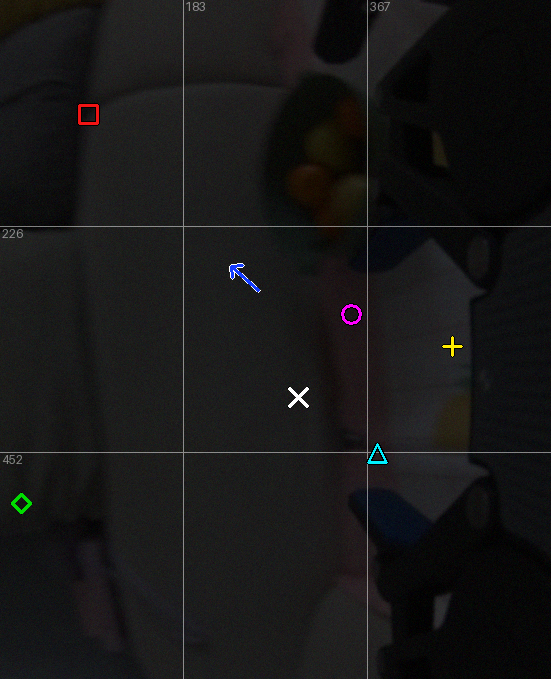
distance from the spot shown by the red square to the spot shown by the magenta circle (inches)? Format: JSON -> {"value_in": 20.9}
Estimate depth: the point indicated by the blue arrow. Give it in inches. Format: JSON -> {"value_in": 20.8}
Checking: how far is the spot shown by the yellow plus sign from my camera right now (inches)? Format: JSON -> {"value_in": 14.0}
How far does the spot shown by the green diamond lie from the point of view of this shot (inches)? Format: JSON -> {"value_in": 17.9}
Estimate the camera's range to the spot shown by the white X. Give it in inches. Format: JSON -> {"value_in": 20.6}
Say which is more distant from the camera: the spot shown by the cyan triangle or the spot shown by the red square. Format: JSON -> {"value": "spot shown by the red square"}
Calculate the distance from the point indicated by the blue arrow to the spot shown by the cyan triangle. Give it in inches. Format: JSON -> {"value_in": 11.3}
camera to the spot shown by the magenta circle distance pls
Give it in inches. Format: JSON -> {"value_in": 18.7}
